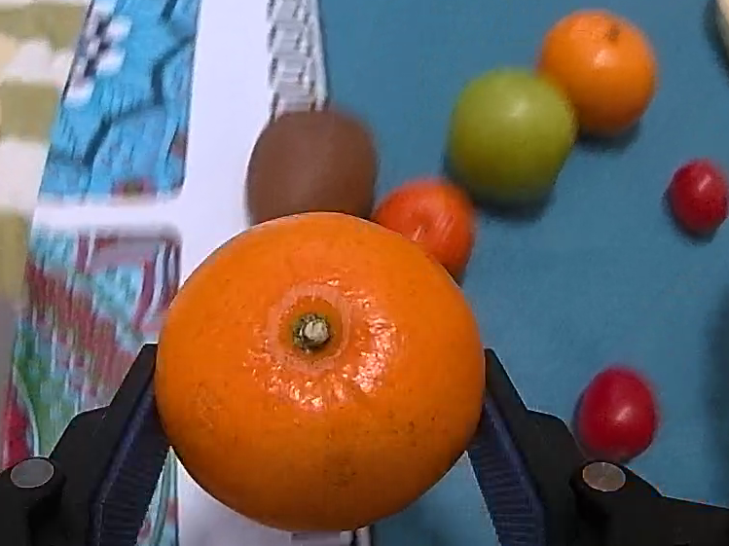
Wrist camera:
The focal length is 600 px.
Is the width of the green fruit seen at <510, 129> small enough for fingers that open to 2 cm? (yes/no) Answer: no
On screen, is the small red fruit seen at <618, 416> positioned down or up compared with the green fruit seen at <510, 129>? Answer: down
